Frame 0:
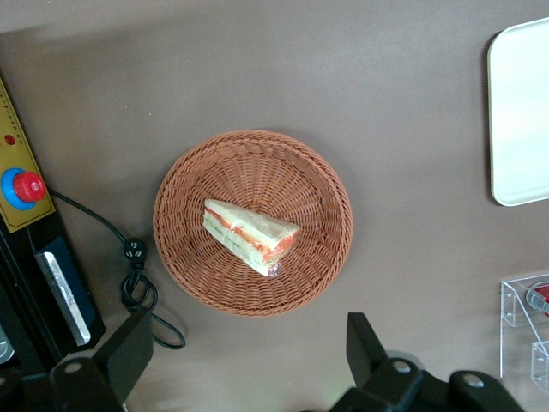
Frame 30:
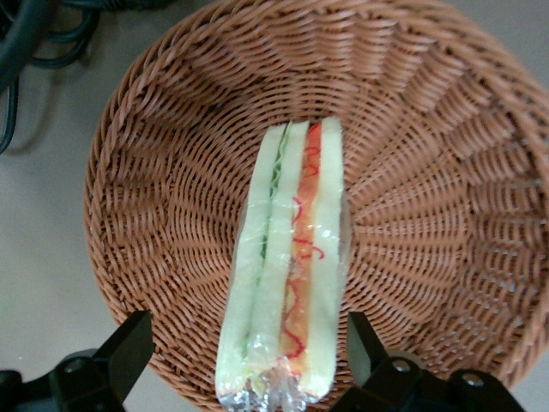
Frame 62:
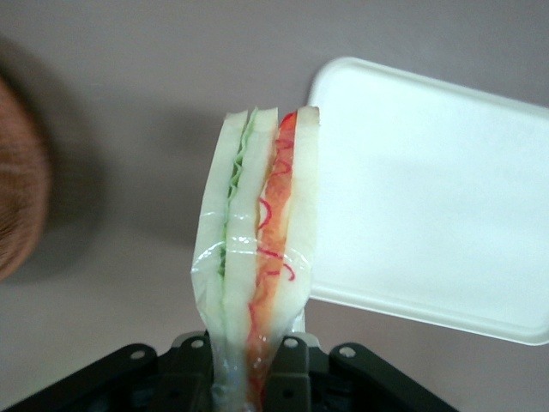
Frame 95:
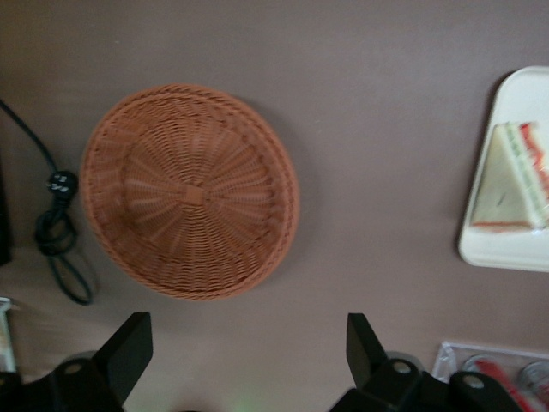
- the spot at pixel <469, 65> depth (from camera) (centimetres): 41.3
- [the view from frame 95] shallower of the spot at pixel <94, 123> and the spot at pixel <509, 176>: spot at pixel <509, 176>
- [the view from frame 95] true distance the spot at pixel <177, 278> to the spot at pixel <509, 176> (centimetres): 46.6
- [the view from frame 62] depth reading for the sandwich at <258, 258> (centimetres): 12.4
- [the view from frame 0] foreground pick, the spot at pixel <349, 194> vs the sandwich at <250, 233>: sandwich at <250, 233>
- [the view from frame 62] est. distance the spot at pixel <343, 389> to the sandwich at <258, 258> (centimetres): 5.1
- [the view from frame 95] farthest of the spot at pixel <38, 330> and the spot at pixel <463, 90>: spot at pixel <38, 330>
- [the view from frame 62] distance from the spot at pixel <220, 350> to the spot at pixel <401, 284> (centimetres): 33.6
